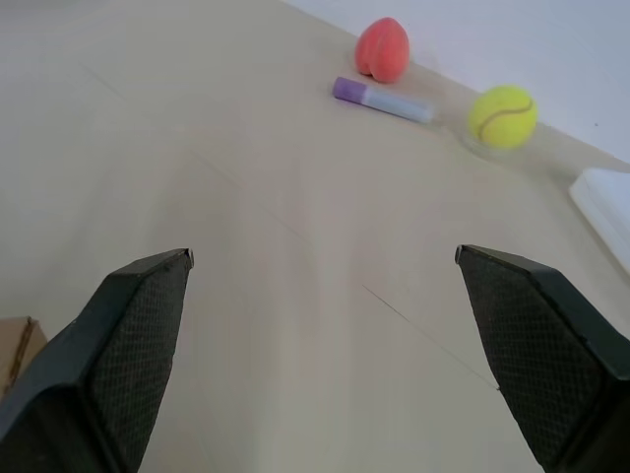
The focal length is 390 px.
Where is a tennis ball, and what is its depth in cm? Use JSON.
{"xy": [502, 115], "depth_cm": 39.1}
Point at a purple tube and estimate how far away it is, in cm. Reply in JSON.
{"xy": [384, 99], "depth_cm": 42.3}
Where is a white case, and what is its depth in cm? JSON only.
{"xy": [605, 197], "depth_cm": 36.0}
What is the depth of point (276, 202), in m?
0.285
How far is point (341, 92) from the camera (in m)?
0.422
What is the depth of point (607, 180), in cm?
37.3
